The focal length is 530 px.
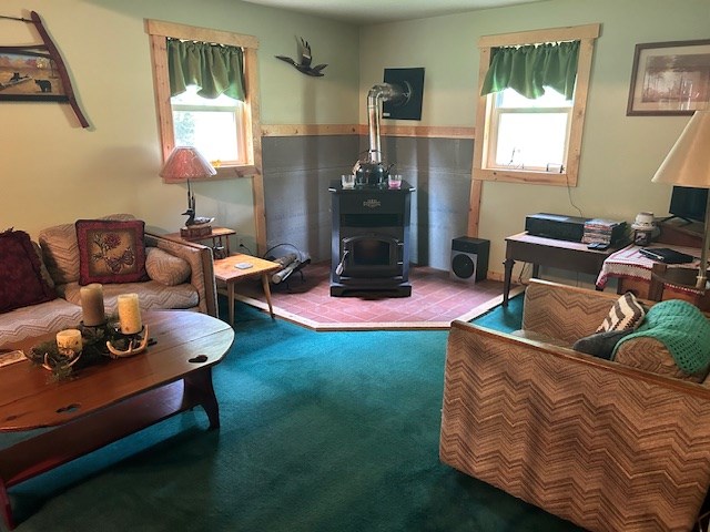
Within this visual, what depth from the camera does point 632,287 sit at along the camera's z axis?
3359 millimetres

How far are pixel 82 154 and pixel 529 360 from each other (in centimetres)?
320

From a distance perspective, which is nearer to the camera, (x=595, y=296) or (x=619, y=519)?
(x=619, y=519)

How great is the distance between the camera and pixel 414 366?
10.5 feet

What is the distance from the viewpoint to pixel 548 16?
419 centimetres

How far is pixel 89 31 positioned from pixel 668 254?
13.4ft

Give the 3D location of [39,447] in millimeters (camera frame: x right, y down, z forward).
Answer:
(-1281, 736, 2131)

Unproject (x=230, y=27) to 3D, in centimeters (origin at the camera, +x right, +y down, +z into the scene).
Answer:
(-101, -194, 425)

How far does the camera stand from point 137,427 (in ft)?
7.48

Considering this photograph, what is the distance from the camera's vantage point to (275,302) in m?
4.33

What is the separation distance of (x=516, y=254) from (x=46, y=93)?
3478 millimetres

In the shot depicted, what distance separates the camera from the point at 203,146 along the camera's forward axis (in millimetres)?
4418

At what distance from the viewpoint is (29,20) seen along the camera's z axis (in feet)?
10.5

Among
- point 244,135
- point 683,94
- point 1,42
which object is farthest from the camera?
point 244,135

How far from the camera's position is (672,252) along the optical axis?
3.45 meters

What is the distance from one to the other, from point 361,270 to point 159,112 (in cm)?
199

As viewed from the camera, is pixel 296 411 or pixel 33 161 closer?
pixel 296 411

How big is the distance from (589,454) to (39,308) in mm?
2885

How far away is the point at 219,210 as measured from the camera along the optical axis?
4488mm

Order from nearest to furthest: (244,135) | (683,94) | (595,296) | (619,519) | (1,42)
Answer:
1. (619,519)
2. (595,296)
3. (1,42)
4. (683,94)
5. (244,135)

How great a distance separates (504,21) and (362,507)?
402cm

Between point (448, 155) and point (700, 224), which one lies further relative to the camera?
point (448, 155)

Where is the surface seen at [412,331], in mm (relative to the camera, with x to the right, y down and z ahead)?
(404, 467, 3711)
